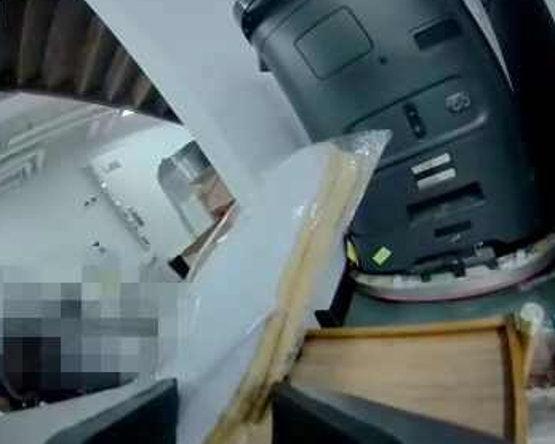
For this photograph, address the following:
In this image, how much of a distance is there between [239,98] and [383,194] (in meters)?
0.529

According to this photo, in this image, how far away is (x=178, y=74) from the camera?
1.962ft

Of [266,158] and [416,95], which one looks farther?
[266,158]

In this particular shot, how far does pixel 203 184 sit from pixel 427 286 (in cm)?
122.0

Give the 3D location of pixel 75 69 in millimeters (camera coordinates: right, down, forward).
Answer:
(-1591, -1402, 1509)

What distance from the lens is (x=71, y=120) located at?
217.4cm

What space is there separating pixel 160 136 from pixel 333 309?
3.898 m

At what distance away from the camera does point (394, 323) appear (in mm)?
725

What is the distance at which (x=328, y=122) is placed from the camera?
2.137ft

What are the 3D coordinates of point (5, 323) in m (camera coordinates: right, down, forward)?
(-0.184, 0.061, 0.092)

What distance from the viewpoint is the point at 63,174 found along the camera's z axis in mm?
2466

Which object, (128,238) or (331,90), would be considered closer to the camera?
(331,90)

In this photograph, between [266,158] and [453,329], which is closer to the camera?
[453,329]

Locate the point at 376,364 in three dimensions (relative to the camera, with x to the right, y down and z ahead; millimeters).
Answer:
(132, 172, 268)

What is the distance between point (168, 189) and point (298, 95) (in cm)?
162.0

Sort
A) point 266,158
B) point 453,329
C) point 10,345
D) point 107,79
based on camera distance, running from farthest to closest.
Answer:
point 107,79 → point 266,158 → point 453,329 → point 10,345

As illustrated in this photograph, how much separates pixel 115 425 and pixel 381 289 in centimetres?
85.6

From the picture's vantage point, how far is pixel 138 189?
312.3cm

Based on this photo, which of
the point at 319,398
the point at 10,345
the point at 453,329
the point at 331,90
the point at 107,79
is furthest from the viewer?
the point at 107,79

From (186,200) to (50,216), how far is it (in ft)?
7.490

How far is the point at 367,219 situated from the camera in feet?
2.408

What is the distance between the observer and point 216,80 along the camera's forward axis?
71.3 centimetres

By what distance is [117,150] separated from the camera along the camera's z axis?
3.098m
